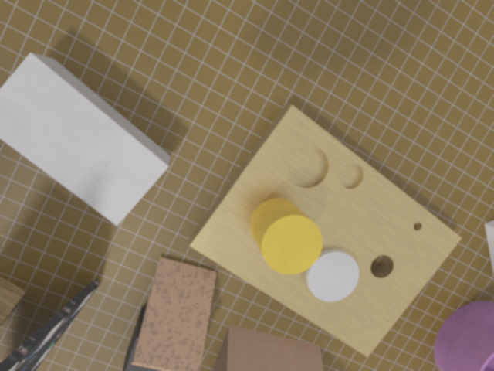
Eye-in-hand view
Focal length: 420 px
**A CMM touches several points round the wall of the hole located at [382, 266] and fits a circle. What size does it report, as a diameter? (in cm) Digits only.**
2.2

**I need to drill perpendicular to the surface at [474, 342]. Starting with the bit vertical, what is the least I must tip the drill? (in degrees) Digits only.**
89

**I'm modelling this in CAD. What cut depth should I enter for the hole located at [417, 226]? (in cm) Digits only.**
0.8

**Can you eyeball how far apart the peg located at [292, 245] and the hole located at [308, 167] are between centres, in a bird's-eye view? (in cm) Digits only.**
5.4

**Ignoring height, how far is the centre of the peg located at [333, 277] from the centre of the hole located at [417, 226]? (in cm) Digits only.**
8.8

